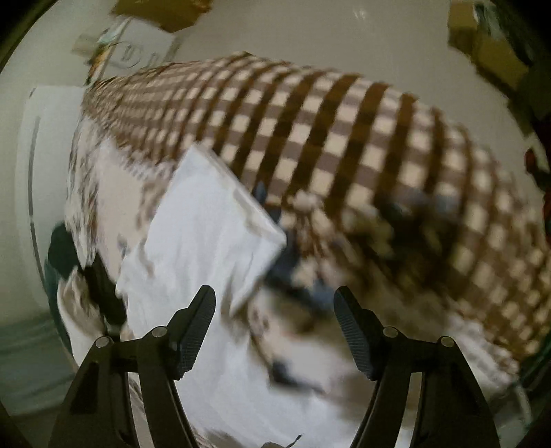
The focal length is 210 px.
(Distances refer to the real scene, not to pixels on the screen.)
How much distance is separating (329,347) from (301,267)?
0.238 feet

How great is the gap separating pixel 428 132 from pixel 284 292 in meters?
0.163

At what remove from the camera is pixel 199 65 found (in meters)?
0.190

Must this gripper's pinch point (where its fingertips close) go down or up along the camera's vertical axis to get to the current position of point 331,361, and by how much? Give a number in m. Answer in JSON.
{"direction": "down", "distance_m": 0.072}

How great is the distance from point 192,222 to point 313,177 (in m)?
0.111

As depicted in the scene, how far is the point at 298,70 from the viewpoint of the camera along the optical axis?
0.470 feet

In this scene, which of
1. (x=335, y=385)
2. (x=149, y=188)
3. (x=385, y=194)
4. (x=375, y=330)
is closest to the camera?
(x=375, y=330)

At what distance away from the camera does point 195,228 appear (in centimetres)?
18.0

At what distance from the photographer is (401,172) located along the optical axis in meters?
0.117

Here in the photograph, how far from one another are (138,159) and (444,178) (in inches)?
13.64

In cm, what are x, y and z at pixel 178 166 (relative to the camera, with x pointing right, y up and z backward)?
(-10.4, 7.3, -20.6)

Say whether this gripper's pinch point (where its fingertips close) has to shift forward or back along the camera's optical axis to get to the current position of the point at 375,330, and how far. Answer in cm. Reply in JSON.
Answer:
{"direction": "back", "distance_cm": 5.6}

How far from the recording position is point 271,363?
0.180 metres

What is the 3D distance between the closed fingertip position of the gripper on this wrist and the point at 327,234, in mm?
54

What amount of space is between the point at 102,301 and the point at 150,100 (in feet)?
1.485

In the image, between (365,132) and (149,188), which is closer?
(365,132)

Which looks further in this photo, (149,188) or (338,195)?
(149,188)

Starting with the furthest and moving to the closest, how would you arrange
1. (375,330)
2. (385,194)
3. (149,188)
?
(149,188) > (385,194) > (375,330)

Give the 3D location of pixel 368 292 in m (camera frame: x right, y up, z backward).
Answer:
(0.067, -0.041, -0.136)

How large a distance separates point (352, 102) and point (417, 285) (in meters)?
0.138

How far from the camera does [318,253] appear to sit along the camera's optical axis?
0.150 m

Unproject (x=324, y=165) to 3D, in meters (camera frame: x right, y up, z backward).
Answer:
(0.035, 0.049, -0.142)

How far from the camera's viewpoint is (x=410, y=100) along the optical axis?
107 mm

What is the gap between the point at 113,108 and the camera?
0.966 ft

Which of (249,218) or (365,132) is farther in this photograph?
(249,218)

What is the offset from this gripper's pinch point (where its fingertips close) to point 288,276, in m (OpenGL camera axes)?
(0.010, 0.004, -0.033)

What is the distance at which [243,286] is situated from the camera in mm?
161
